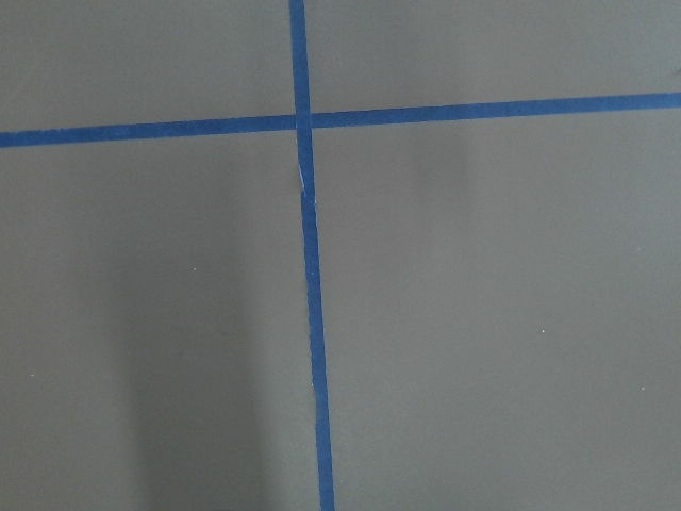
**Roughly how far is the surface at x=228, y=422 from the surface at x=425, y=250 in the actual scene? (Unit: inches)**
About 6.9 in, straight-line.

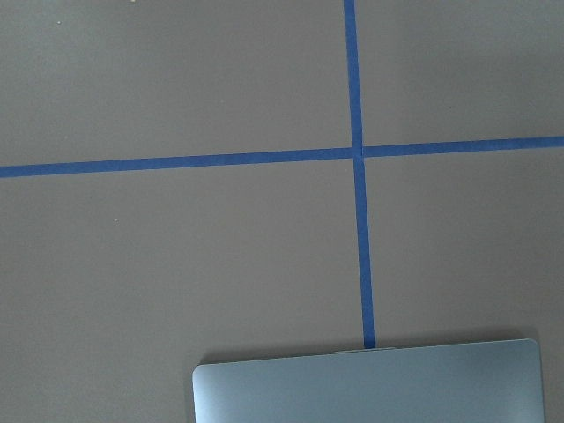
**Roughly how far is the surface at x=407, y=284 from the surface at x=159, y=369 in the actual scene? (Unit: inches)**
About 9.4 in, straight-line.

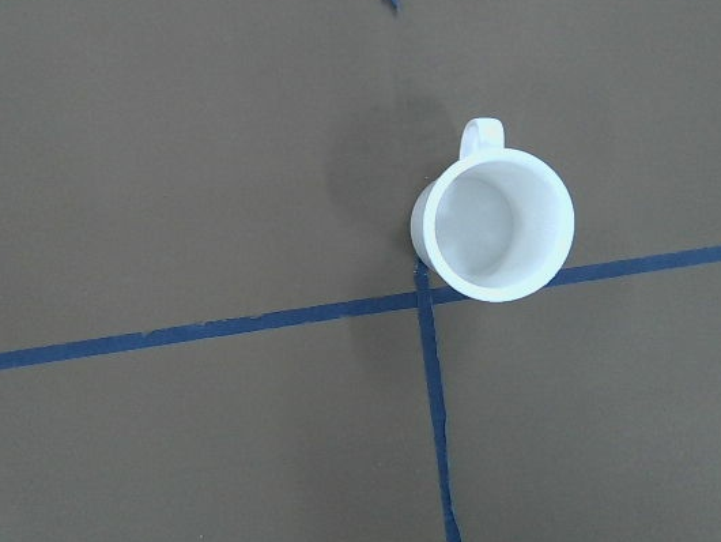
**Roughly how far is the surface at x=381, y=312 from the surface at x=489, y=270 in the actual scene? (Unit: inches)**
About 2.7 in, straight-line.

